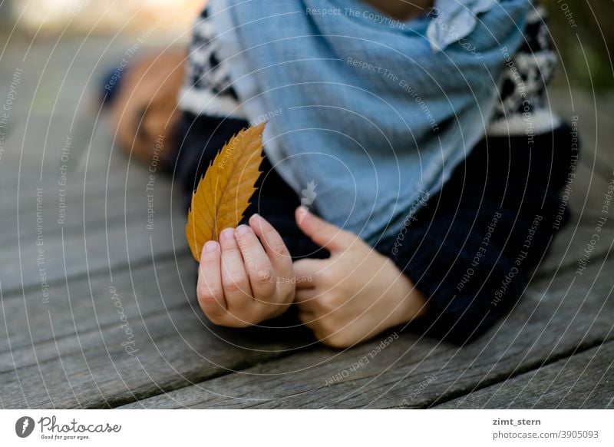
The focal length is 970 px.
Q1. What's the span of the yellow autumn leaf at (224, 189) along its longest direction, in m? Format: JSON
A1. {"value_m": 0.095}

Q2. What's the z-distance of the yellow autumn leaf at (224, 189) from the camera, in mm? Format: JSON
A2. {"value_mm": 612}

